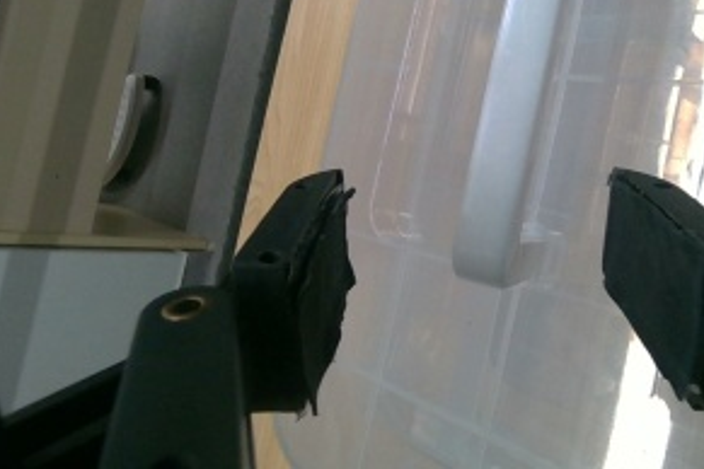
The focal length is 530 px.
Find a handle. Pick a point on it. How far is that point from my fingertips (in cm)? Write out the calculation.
Where the fingertips would meet: at (469, 212), depth ≈ 11.4 cm
Handle: at (499, 160), depth ≈ 11.2 cm
Ahead = object depth − fingertip depth = 11.2 − 11.4 = -0.2 cm
Right of the fingertips ≈ 0.6 cm
Down from the fingertips ≈ -1.1 cm
Total distance = √(ahead² + right² + down²) = √((-0.2)² + 0.6² + (-1.1)²) = 1.3 cm
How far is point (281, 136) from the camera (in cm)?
50.1
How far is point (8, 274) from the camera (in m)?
1.129
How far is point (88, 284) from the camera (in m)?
1.263
